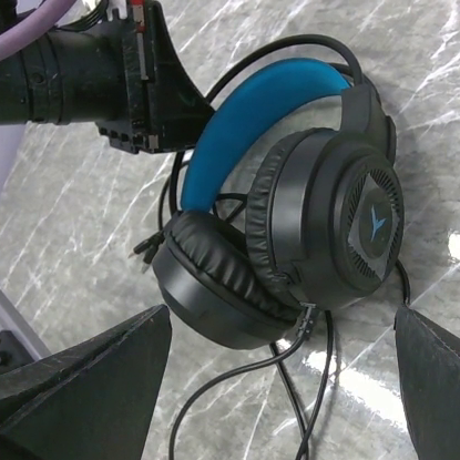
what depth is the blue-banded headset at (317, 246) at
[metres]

The blue-banded headset at (317, 246) sits about 0.209 m away.

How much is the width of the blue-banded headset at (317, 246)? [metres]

Just about 0.160 m.

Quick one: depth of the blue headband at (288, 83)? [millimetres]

It's about 319 mm away.

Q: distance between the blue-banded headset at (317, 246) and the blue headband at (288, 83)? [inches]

approx 6.6 in

